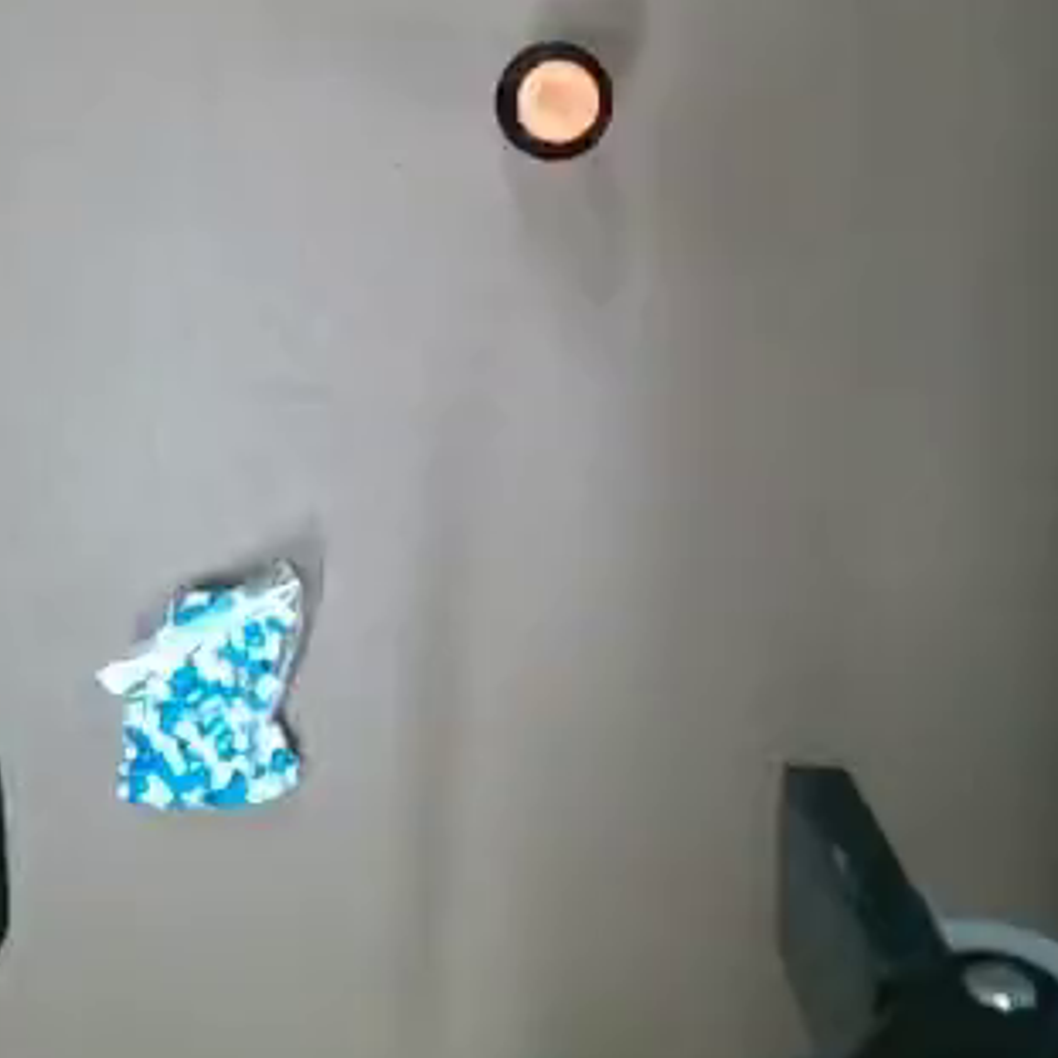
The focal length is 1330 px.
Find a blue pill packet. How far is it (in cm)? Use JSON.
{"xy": [202, 702], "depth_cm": 59.9}
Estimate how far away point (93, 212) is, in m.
0.576
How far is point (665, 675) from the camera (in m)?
0.611
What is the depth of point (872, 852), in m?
0.119
